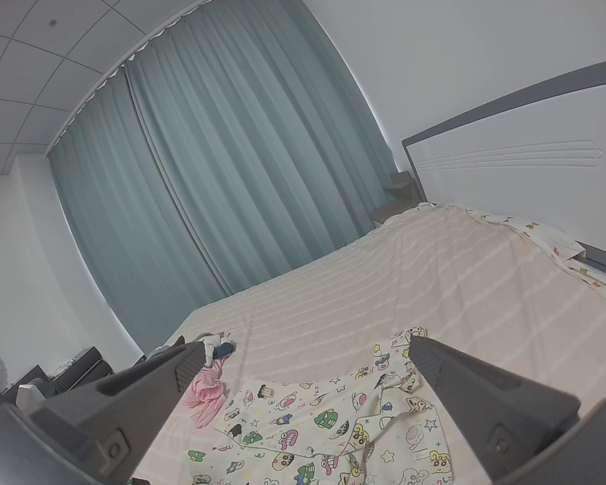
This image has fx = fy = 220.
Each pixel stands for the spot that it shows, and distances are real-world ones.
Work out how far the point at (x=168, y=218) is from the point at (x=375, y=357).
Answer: approx 1.861 metres
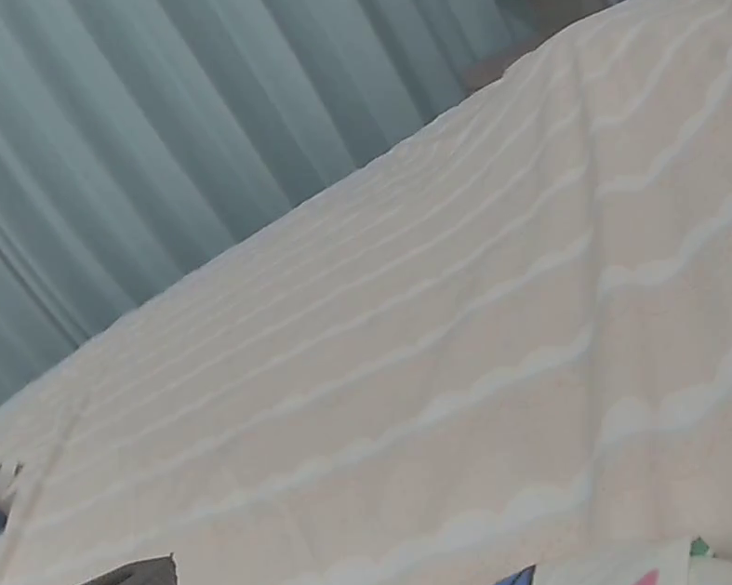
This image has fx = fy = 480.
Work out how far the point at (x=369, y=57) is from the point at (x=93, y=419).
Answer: approx 1.048 metres
